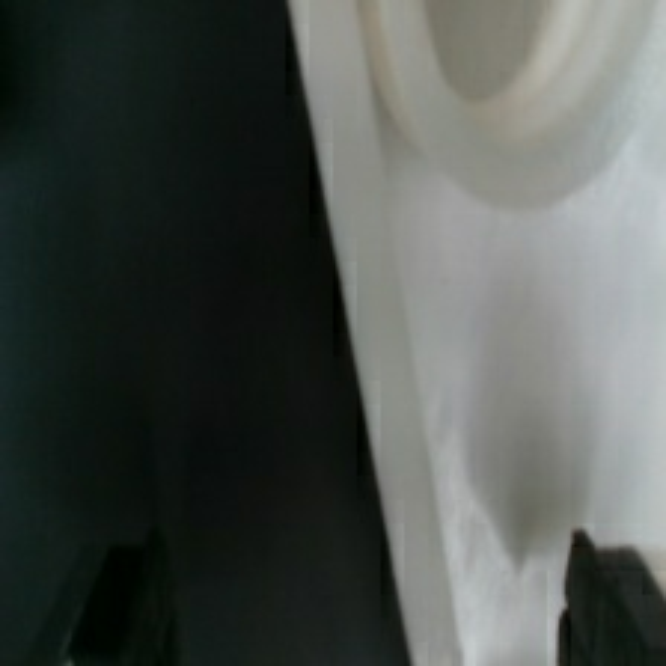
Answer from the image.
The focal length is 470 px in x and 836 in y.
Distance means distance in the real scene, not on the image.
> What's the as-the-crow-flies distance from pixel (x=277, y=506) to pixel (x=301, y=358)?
1.8 cm
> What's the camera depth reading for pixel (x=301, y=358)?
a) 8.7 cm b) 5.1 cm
a
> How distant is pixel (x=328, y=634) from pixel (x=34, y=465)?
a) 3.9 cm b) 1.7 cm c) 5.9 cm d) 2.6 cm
c
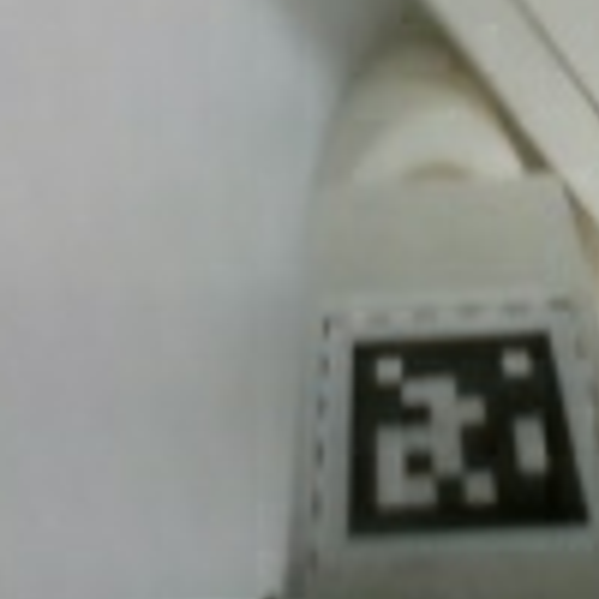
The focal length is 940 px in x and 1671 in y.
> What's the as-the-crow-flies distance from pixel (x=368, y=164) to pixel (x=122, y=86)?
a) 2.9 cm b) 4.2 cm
b
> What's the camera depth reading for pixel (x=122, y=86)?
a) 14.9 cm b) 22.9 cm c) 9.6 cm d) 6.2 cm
a
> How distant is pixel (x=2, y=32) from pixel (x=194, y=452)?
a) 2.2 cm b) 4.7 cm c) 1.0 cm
b
